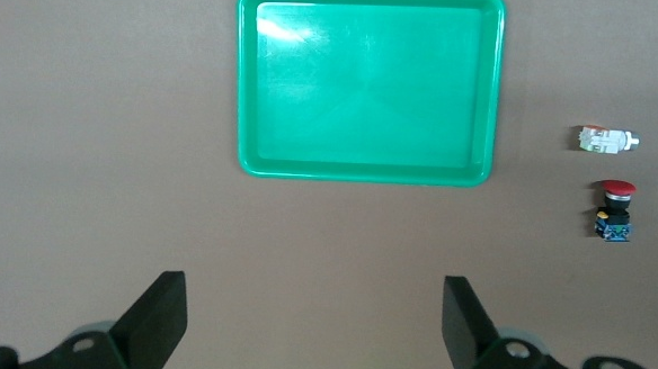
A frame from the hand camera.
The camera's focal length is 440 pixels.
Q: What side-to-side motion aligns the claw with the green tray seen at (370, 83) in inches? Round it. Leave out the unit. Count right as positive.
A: 2
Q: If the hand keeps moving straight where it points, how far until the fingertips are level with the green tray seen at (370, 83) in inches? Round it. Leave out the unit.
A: 17
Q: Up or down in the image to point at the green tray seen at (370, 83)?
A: up
